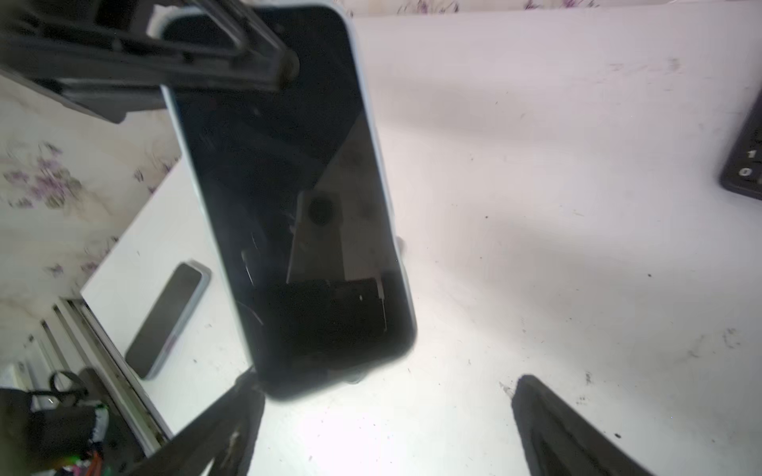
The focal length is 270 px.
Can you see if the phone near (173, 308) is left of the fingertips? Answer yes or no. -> Yes.
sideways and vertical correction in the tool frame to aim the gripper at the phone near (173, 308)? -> Left: 308 millimeters, down: 177 millimeters.
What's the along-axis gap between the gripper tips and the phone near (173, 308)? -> 245 millimeters.
